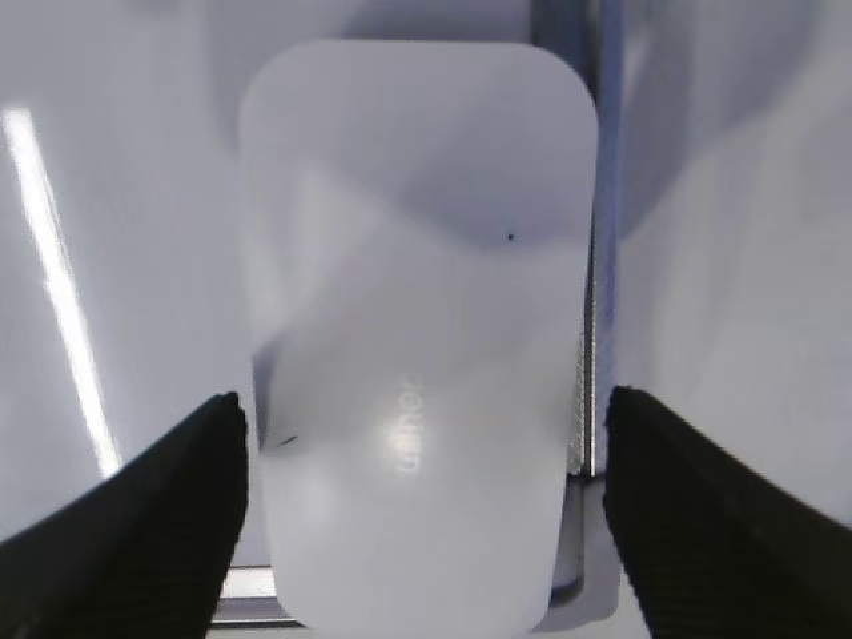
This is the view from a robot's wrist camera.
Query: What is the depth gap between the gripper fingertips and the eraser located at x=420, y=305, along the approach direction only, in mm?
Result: 6 millimetres ahead.
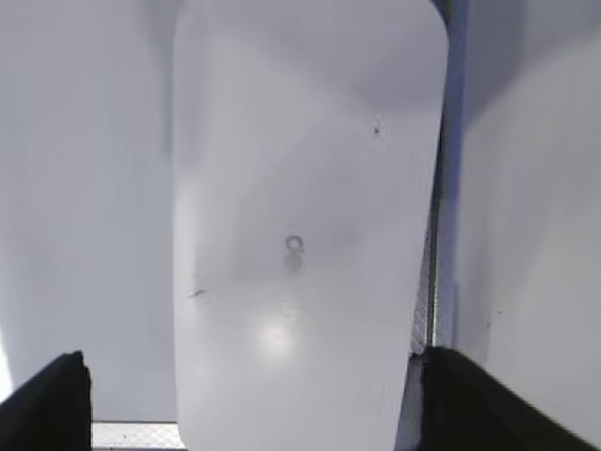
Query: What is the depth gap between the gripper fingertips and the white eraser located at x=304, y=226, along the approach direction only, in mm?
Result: 31 millimetres ahead.
